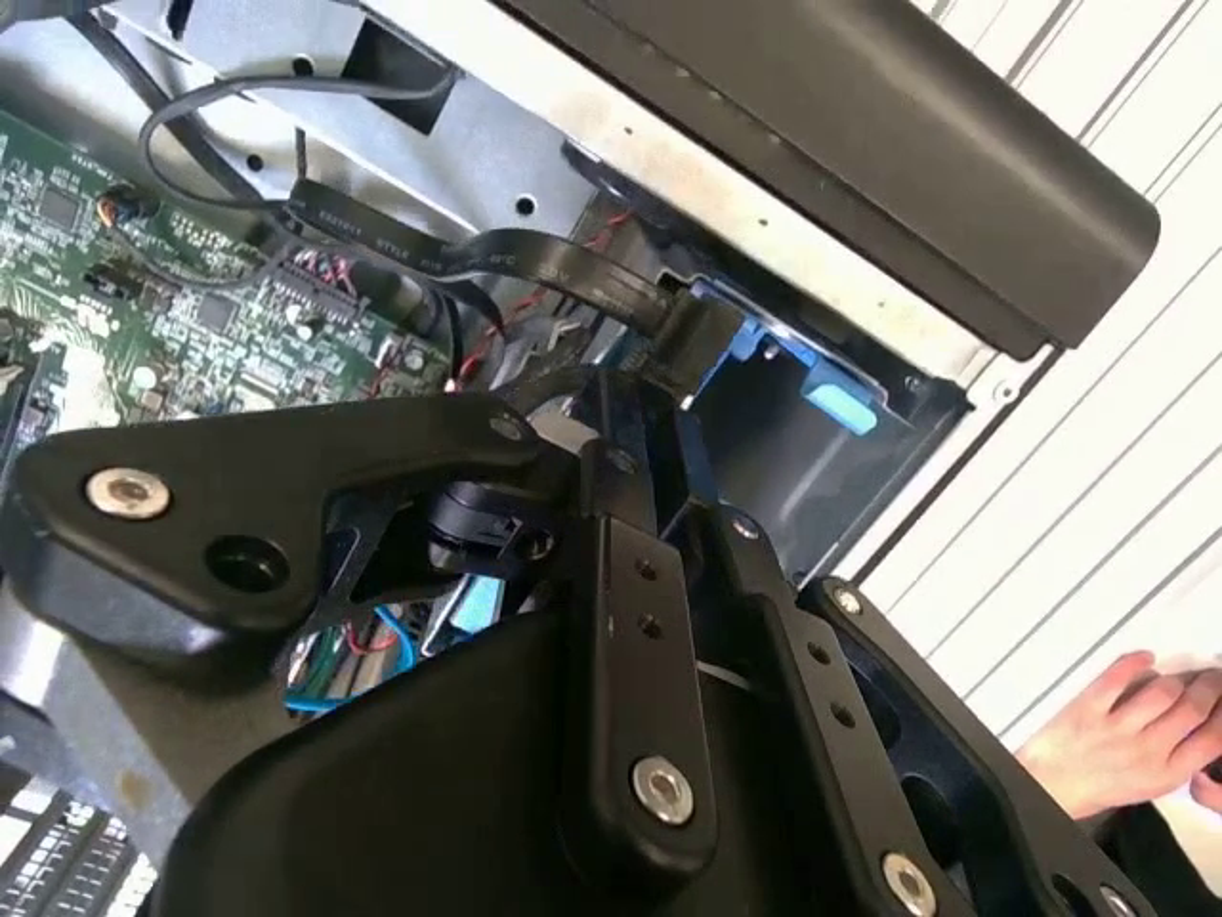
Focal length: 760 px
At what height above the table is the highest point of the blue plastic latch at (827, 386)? roughly 15.8 centimeters
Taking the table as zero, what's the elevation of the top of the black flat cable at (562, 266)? roughly 19.1 centimeters
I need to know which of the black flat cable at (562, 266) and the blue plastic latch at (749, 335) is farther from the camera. the blue plastic latch
